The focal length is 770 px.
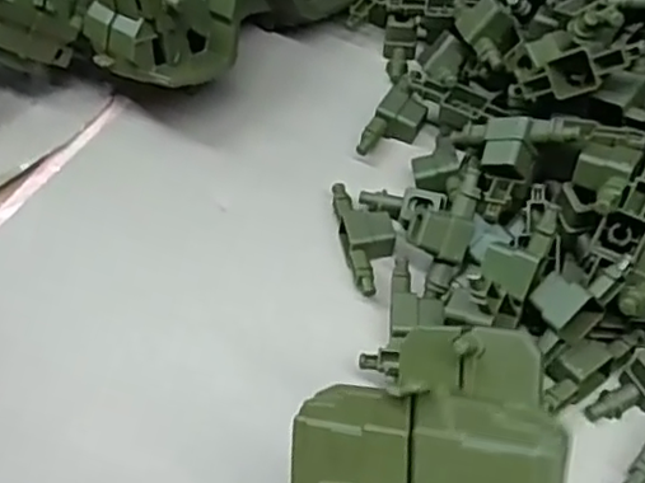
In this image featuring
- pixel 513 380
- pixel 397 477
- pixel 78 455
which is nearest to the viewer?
pixel 397 477

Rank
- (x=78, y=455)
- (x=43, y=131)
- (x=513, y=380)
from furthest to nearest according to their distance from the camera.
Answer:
(x=43, y=131) > (x=78, y=455) > (x=513, y=380)

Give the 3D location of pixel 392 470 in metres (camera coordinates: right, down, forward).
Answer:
(0.019, 0.061, 0.205)

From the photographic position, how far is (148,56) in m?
0.410

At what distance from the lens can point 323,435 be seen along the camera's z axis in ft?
0.713

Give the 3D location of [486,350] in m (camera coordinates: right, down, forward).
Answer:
(0.049, 0.033, 0.230)

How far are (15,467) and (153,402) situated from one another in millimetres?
66

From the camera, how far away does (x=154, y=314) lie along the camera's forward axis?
0.386 metres

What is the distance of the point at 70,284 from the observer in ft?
1.317

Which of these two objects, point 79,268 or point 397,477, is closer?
point 397,477

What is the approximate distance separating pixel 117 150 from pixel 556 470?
1.107 feet

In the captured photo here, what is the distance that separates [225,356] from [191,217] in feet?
0.283

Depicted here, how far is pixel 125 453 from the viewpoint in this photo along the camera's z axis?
353mm

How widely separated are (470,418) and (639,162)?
0.623 feet

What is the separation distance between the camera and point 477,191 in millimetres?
365

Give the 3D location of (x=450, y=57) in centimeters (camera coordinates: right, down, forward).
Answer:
(7.3, -10.4, 43.7)

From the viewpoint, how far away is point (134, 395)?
1.198 feet

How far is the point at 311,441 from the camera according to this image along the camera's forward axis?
22.0 cm

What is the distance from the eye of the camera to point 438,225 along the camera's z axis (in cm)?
36.0

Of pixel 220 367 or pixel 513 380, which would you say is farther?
pixel 220 367

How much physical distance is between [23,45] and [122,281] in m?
0.150

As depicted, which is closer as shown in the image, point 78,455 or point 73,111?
point 78,455

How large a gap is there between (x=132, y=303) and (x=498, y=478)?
0.247 metres
